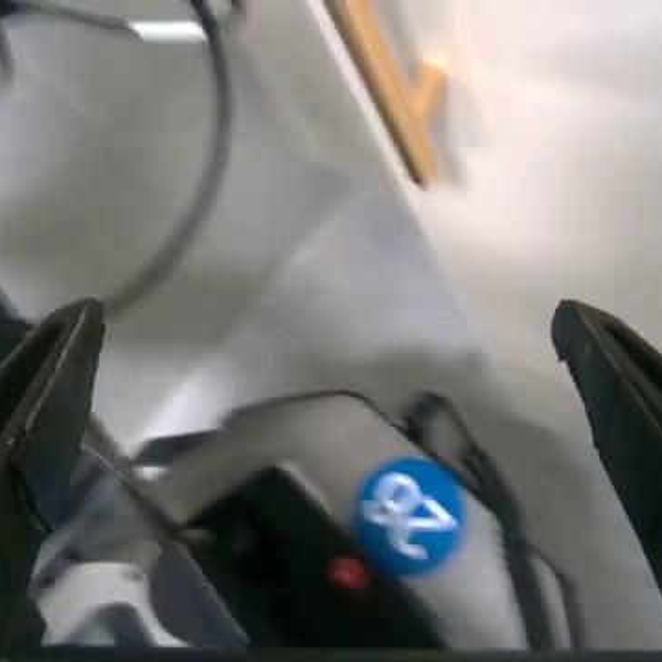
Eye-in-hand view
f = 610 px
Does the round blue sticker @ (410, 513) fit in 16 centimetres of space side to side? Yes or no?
yes

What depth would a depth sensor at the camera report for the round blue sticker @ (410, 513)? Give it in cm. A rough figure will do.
51 centimetres

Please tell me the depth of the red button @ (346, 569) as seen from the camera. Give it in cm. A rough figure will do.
51 centimetres

